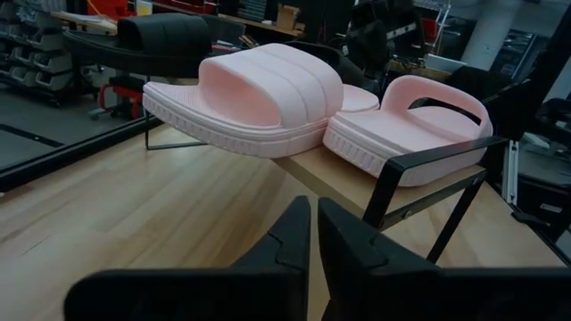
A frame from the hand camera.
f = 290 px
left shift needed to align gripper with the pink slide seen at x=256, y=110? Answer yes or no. Yes
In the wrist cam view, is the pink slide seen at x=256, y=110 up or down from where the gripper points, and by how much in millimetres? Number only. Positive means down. -22
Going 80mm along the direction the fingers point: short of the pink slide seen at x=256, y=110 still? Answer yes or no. Yes
